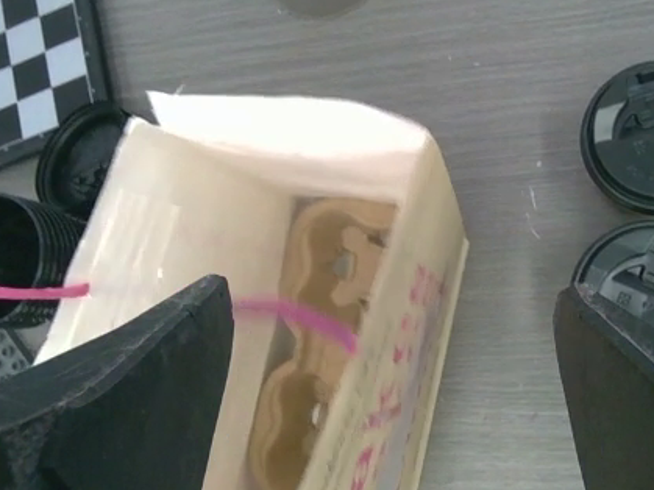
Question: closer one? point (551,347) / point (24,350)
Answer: point (551,347)

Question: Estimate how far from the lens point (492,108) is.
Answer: 49.2 centimetres

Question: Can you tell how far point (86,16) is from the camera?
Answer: 60.5 centimetres

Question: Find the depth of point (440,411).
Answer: 47.7 centimetres

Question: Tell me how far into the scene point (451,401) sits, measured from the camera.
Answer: 47.5 centimetres

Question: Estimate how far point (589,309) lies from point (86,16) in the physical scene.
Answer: 58.7 centimetres

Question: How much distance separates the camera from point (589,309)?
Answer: 12.0 centimetres

